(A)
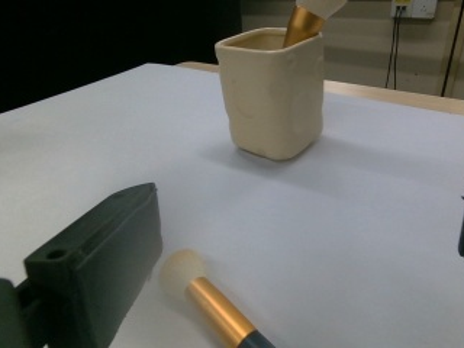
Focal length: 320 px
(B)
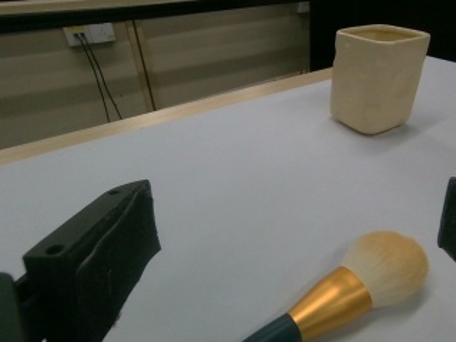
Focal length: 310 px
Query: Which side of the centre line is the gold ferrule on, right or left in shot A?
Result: right
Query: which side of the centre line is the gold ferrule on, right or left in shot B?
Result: right
